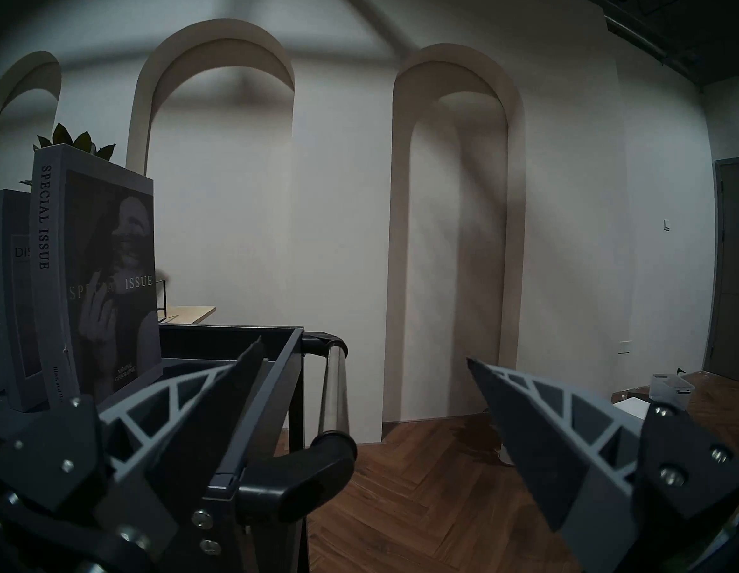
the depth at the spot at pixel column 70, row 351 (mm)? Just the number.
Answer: 232
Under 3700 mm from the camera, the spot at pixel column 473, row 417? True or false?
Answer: True.
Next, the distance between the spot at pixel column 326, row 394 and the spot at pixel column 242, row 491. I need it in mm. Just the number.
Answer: 143
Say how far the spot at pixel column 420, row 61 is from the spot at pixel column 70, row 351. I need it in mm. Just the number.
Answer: 2019
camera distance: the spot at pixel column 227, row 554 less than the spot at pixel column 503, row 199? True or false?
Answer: True.
